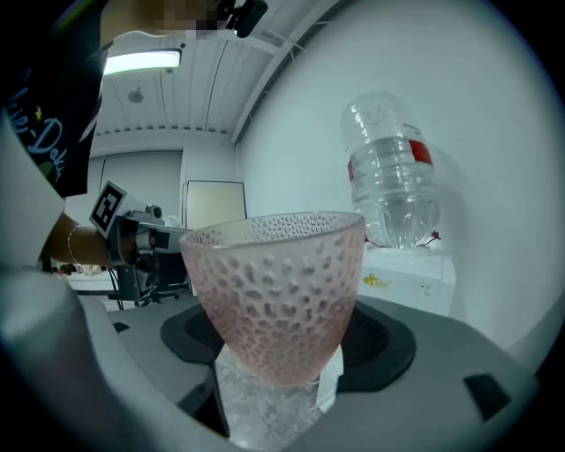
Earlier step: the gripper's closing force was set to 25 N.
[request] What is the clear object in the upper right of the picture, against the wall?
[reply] It is a large clear plastic water bottle turned upside down on a white dispenser.
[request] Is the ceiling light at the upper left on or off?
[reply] It is on.
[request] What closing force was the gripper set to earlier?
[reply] 25 N
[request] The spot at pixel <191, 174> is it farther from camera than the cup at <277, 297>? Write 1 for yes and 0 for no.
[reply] 1
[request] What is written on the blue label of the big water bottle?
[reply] The label is red, not blue.
